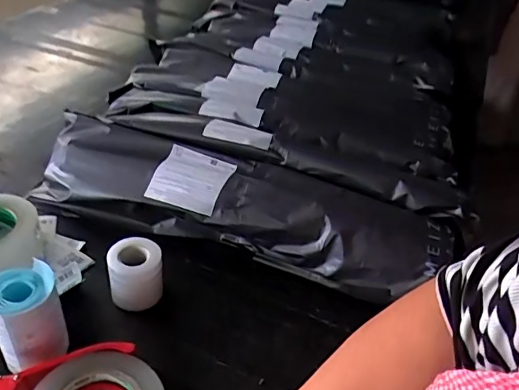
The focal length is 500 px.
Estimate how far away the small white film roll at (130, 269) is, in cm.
59.4
